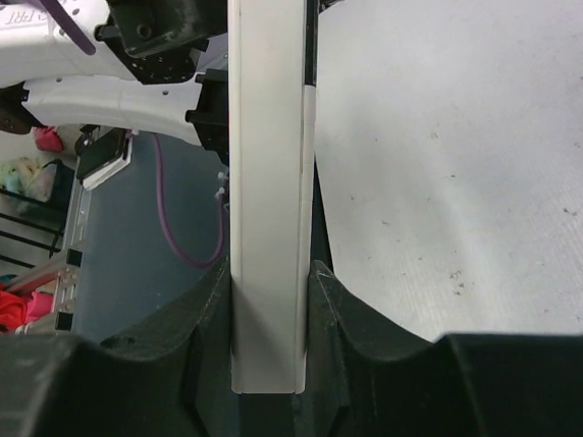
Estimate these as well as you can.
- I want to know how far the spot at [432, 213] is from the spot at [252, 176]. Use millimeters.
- 309 millimeters.
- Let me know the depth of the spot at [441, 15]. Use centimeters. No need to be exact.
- 47 centimeters.
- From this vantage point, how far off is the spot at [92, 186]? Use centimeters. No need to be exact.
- 81 centimeters.
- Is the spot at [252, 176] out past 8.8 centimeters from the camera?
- Yep.
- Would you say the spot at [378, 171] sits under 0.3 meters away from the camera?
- Nope.
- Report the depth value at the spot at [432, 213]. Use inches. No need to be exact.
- 15 inches.
